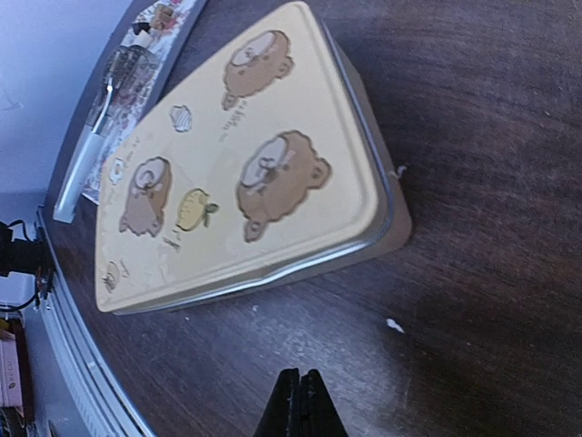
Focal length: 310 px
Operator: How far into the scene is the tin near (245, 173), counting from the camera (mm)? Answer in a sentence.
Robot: It's 115 millimetres away.
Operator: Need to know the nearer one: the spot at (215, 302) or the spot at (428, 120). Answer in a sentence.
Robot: The spot at (428, 120) sits closer.
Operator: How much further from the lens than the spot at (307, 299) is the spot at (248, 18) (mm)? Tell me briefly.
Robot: Estimated 83 millimetres.
